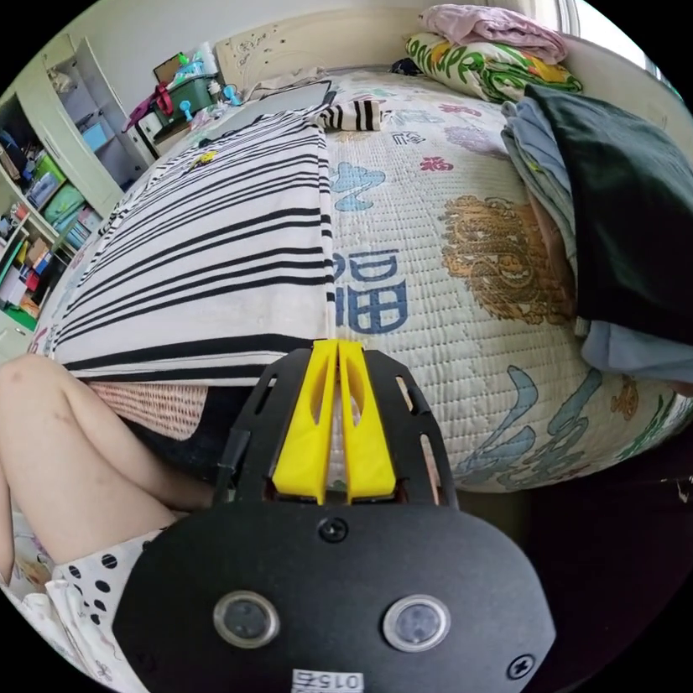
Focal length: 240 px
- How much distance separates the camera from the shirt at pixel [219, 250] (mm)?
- It's about 298 mm away.
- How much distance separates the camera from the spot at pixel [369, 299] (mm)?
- It's about 257 mm away.
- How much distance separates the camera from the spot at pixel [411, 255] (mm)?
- It's about 273 mm away.
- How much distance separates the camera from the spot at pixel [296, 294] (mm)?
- It's about 248 mm away.
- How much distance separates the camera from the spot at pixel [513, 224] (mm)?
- It's about 272 mm away.
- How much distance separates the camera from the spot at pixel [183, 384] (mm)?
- It's about 230 mm away.
